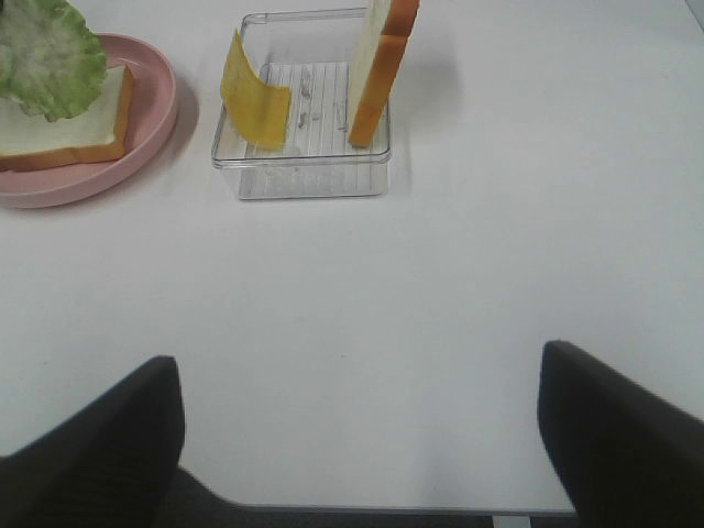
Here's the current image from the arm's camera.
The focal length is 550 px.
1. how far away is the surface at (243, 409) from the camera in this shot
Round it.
14 in
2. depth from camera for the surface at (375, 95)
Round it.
17 in
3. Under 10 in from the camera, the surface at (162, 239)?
no
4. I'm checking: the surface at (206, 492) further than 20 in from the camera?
no
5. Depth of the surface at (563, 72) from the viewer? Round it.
20 in
